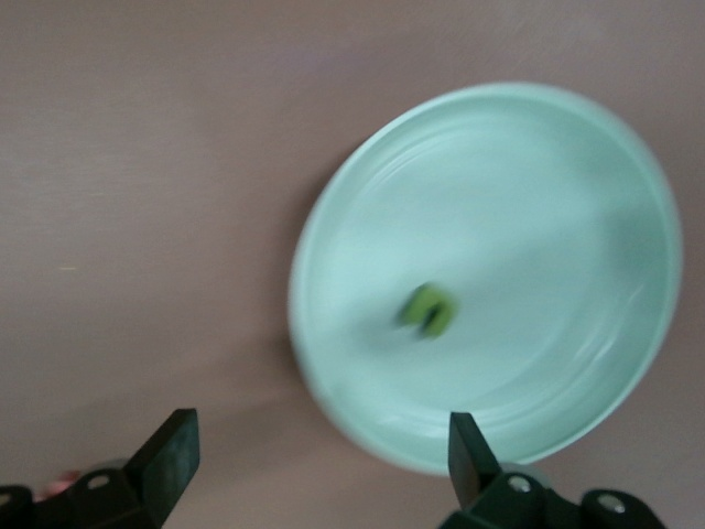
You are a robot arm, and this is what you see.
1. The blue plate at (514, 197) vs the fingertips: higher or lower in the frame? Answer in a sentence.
In the frame, the blue plate at (514, 197) appears higher than the fingertips.
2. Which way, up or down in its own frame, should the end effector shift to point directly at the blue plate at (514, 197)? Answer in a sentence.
You'd move up.
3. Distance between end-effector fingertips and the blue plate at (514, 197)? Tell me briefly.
5.8 inches from the fingertips.
